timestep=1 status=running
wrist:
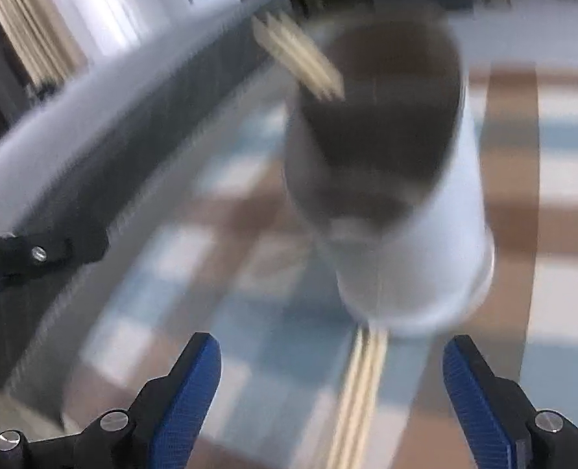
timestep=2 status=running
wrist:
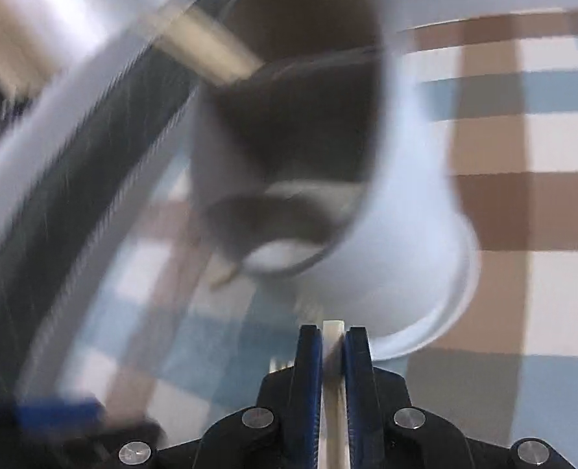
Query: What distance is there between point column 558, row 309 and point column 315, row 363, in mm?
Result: 178 millimetres.
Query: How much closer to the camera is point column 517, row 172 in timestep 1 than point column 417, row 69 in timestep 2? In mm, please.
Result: 92 millimetres.
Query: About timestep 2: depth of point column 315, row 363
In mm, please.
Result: 106 millimetres.
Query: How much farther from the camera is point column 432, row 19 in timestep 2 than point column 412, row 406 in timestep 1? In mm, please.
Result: 958 millimetres.
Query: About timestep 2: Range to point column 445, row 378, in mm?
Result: 212 millimetres.
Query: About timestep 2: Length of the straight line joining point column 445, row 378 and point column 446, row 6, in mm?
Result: 1430 millimetres.
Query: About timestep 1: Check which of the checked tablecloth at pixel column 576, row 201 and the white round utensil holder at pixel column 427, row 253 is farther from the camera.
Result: The checked tablecloth.
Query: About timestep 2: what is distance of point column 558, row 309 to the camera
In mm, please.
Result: 197 millimetres.
